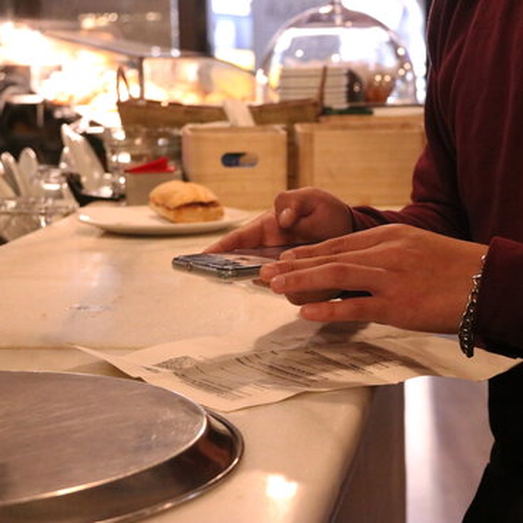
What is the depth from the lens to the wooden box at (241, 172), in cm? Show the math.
Edges: (182, 167), (288, 167)
Physical size across the view: about 22.4 cm
Apparent size = 288 - 182 = 106 px
Focal length: about 970 px
Distance from the camera = focal length * physical size / apparent size = 970 * 22.4 / 106 = 205.0 cm
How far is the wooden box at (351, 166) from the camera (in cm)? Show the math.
Edges: (294, 147), (423, 147)
Physical size across the view: about 27.9 cm
Apparent size = 423 - 294 = 129 px
Distance from the camera = focal length * physical size / apparent size = 970 * 27.9 / 129 = 209.8 cm
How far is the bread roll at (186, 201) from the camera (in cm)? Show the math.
Edges: (148, 203), (221, 203)
Physical size across the view: about 12.8 cm
Apparent size = 221 - 148 = 73 px
Distance from the camera = focal length * physical size / apparent size = 970 * 12.8 / 73 = 170.1 cm
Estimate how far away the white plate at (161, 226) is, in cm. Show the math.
Edges: (78, 216), (246, 220)
Physical size across the view: about 29.0 cm
Apparent size = sqrt((246 - 78)^2 + (220 - 216)^2) = 168 px
Distance from the camera = focal length * physical size / apparent size = 970 * 29.0 / 168 = 167.4 cm
